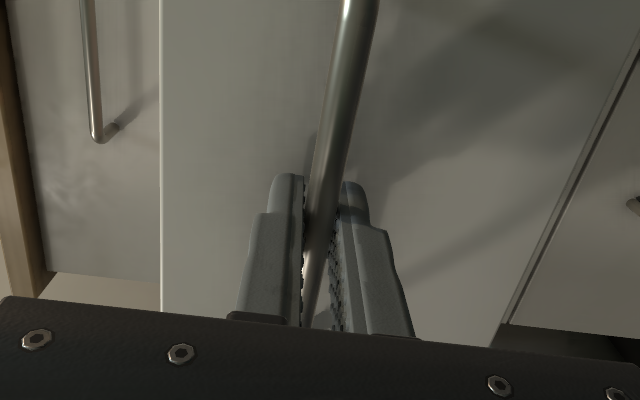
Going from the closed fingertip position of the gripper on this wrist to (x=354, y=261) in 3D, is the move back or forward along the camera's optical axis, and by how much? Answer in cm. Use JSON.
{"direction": "back", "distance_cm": 4.5}

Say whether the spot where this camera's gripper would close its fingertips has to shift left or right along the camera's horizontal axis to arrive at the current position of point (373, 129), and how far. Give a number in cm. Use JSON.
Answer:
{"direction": "right", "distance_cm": 2.1}

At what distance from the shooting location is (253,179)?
17.6 centimetres

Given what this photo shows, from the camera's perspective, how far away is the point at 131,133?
39.7 centimetres

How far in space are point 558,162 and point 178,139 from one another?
14.3 centimetres

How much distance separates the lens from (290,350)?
73mm

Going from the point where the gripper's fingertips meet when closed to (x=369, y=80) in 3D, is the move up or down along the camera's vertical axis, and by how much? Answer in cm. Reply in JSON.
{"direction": "up", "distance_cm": 4.2}

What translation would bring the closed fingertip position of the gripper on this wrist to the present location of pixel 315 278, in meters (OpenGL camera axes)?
(0.000, -0.025, 0.014)

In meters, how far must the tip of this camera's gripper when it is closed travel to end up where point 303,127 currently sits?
0.03

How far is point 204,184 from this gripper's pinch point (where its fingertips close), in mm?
45

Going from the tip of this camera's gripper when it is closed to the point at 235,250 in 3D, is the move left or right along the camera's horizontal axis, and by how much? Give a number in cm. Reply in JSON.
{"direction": "left", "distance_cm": 3.4}

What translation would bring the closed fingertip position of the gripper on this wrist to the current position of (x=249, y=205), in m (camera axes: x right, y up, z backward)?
(-0.026, -0.002, -0.016)

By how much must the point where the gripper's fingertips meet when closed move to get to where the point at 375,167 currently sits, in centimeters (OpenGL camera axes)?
(2.3, 1.3, -0.9)

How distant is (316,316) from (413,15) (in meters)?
0.13

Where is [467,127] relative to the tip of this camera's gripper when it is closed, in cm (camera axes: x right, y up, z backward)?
(5.5, 2.7, -0.2)

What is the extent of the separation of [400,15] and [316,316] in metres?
0.13

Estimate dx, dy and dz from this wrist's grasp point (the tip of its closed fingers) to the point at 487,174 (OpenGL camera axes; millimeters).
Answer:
(66, 10, -11)

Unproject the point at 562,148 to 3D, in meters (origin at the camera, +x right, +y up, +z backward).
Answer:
(0.091, 0.019, -0.171)

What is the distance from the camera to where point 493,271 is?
0.20m

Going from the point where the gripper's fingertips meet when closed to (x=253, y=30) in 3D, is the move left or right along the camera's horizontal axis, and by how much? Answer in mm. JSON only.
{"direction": "left", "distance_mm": 20}
